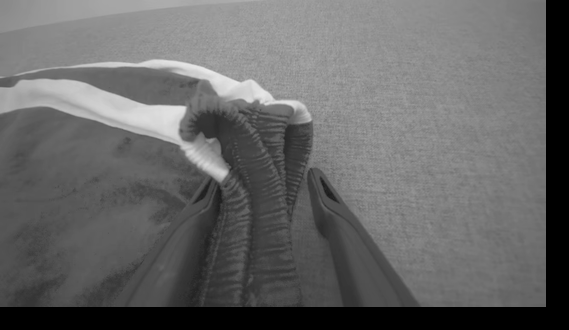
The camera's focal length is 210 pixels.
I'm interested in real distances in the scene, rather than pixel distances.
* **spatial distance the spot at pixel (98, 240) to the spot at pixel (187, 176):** 1.8 inches
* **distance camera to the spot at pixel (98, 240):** 3.5 inches
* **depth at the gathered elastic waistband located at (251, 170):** 3.4 inches
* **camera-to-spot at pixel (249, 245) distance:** 3.1 inches
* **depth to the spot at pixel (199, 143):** 3.4 inches
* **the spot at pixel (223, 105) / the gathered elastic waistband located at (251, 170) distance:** 1.1 inches
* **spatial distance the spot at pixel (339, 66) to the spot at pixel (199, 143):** 4.2 inches
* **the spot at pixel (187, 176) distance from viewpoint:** 4.0 inches
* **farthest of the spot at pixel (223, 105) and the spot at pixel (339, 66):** the spot at pixel (339, 66)
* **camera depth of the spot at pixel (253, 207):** 3.3 inches
